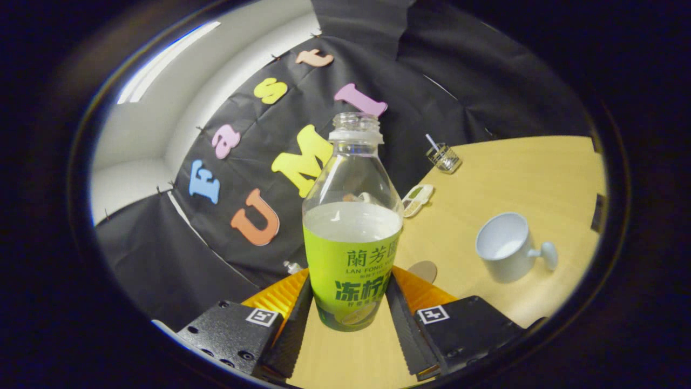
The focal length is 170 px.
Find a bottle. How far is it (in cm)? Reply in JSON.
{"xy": [351, 204], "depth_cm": 8.6}
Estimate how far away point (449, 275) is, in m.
0.234
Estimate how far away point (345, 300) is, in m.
0.091
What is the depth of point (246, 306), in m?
0.062
